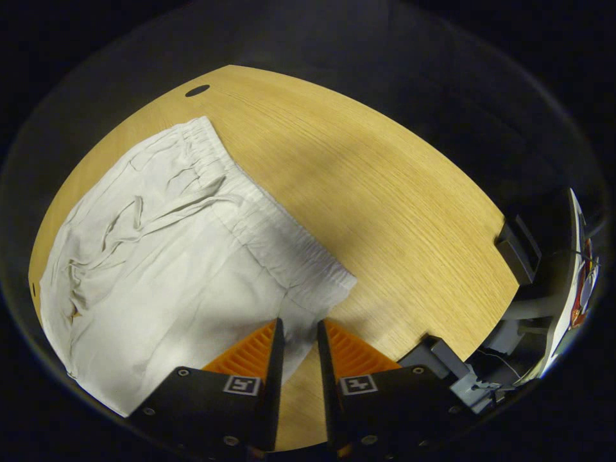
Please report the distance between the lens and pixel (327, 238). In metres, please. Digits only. 0.161
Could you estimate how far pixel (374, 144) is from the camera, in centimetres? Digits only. 20.1
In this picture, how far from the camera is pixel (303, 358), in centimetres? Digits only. 12.8
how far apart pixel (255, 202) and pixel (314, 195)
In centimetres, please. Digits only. 5.1
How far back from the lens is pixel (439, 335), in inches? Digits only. 5.2
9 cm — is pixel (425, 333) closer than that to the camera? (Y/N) N
